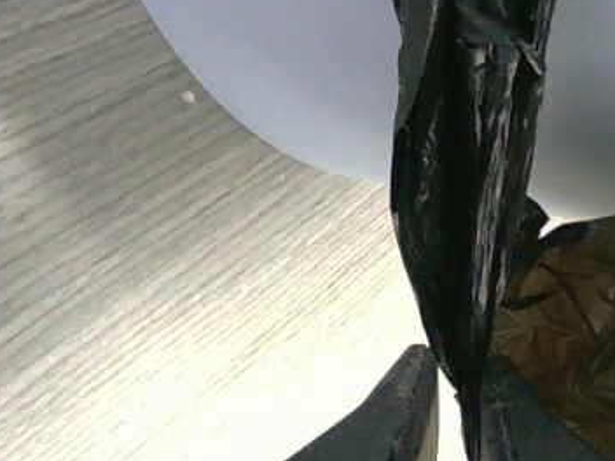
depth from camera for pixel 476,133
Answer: 0.114 meters.
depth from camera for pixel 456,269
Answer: 0.122 meters.
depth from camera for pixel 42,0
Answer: 0.176 meters.
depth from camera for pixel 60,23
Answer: 0.179 meters.
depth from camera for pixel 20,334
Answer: 0.178 meters.
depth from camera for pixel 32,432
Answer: 0.181 meters.
